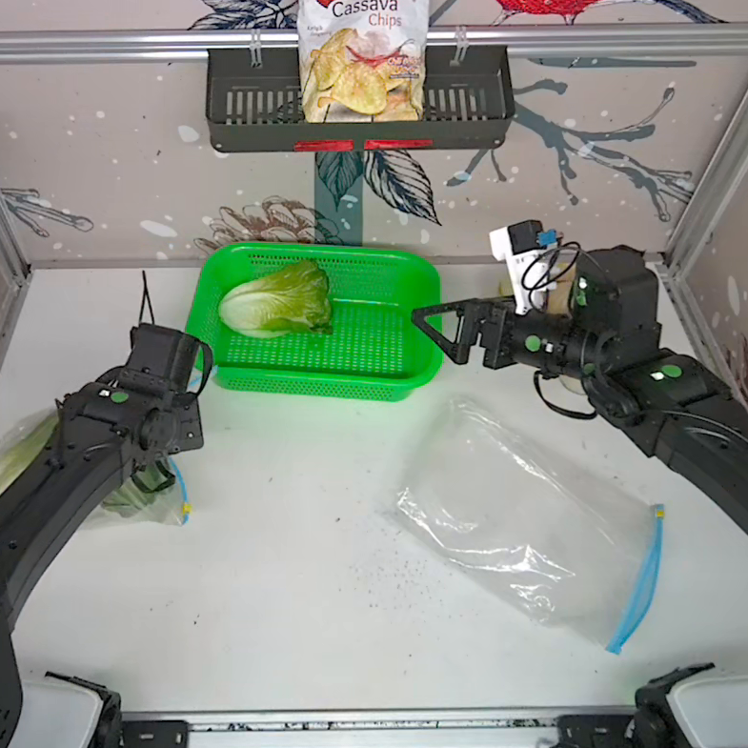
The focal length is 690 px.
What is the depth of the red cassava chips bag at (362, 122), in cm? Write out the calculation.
Real span ≈ 16.0 cm
Endpoints: (301, 122), (423, 123)
Span in the image = sqrt((423 - 301)^2 + (123 - 122)^2) = 122 px
Depth = focal length * real span / span in the image = 690 * 16.0 / 122 = 90.5 cm
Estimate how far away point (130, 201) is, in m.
1.201
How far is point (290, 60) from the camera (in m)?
0.922
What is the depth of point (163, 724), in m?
0.762
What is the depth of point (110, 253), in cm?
126.3
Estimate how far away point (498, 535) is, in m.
0.907
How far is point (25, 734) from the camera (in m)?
0.532
